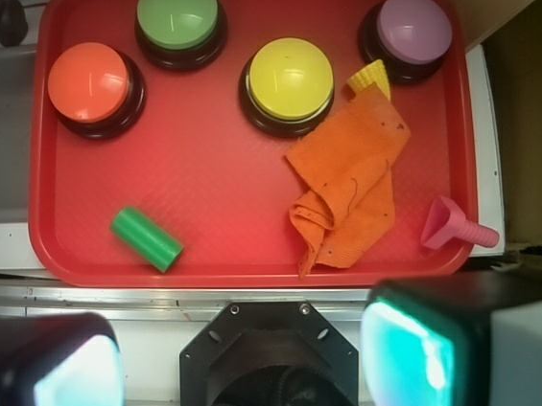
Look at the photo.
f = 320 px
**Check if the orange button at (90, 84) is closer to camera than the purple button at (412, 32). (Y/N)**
Y

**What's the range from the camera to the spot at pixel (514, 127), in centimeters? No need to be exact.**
Approx. 31 centimeters

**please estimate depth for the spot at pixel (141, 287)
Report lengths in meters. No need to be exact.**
Approx. 0.26 meters

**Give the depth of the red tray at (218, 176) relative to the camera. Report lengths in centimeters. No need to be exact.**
Approx. 28 centimeters

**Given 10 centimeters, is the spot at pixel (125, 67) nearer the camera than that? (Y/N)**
N

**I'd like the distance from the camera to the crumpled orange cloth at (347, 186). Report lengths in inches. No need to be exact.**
Approx. 11 inches

